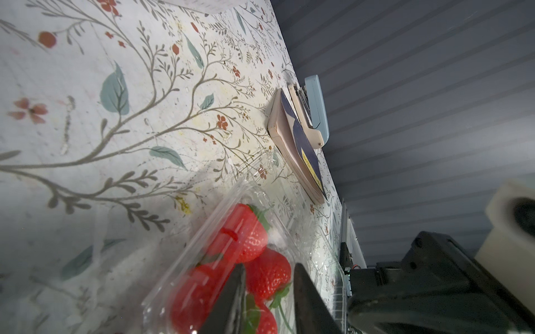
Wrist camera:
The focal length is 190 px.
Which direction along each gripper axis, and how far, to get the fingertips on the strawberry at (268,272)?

0.1cm right, then 2.6cm down, then 1.9cm forward

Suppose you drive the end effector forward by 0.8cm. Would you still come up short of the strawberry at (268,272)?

yes

